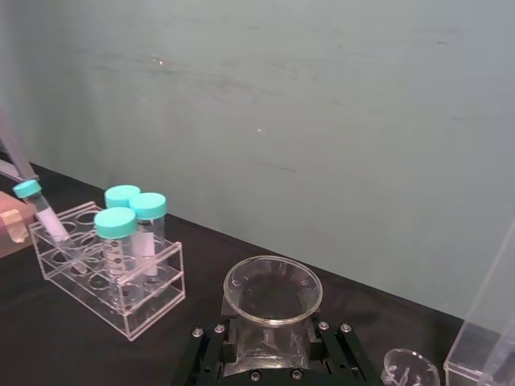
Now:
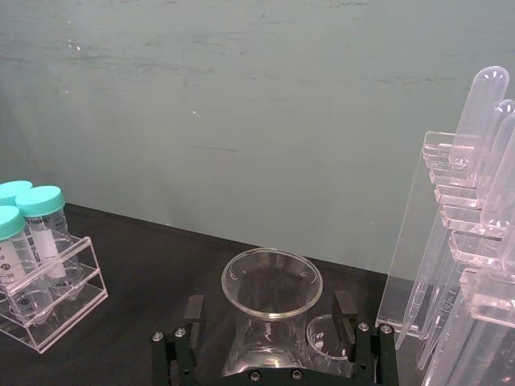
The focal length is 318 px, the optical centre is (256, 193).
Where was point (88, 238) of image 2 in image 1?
[179, 243]
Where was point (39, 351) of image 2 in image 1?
[130, 338]
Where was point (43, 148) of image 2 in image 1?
[114, 148]
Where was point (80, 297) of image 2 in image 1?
[162, 296]
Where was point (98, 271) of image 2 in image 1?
[181, 274]
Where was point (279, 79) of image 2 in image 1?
[348, 106]
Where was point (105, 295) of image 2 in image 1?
[183, 297]
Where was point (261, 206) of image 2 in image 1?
[312, 226]
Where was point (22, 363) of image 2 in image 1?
[117, 347]
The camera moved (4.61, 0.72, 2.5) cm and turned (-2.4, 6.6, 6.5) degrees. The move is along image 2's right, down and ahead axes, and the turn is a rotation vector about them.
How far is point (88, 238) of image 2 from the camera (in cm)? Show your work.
Same point in image 1: (179, 243)
Lens distortion: small
Without the rotation = (179, 243) rotated by (2.4, -6.6, -6.5) degrees = (145, 242)
Parallax in x = 145 - 88 = 57 px
Pixels from centre = 145 - 256 = -111 px
Depth = (focal length * move right - pixels from centre * move ahead) / parallax = (318 * 4.61 - (-111) * 2.5) / 57 = (1465.98 - (-277.5)) / 57 = 1743.48 / 57 = 30.6 cm
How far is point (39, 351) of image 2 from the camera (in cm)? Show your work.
Same point in image 1: (130, 338)
Lens distortion: small
Without the rotation = (130, 338) rotated by (2.4, -6.6, -6.5) degrees = (106, 345)
Parallax in x = 106 - 39 = 67 px
Pixels from centre = 106 - 256 = -150 px
Depth = (focal length * move right - pixels from centre * move ahead) / parallax = (318 * 4.61 - (-150) * 2.5) / 67 = (1465.98 - (-375)) / 67 = 1840.98 / 67 = 27.5 cm
